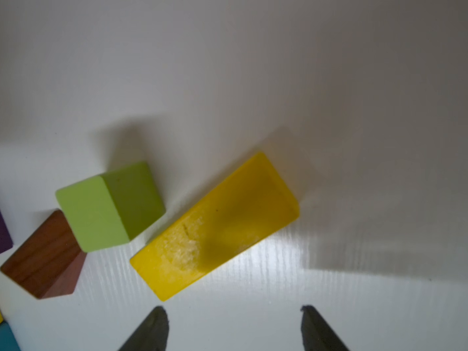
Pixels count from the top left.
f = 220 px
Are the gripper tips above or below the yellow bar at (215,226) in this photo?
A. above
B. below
B
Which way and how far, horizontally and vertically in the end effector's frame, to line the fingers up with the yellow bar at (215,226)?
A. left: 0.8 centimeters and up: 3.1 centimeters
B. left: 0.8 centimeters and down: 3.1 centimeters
A
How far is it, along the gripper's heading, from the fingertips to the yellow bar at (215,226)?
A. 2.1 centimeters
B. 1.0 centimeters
A
